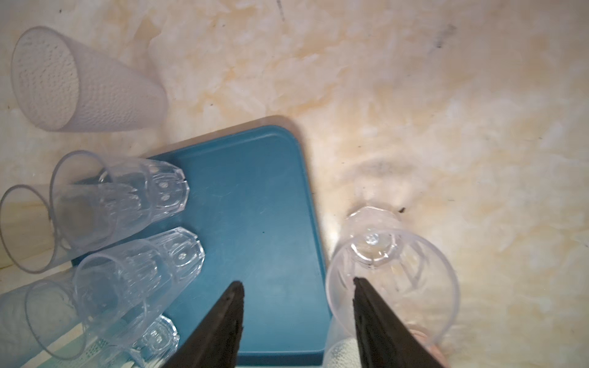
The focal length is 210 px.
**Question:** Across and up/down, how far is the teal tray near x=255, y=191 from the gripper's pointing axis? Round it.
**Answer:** 5 centimetres left / 3 centimetres down

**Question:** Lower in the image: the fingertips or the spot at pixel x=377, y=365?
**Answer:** the spot at pixel x=377, y=365

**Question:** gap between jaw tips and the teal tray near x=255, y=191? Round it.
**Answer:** 16 centimetres

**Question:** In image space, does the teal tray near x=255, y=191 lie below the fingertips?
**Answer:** no

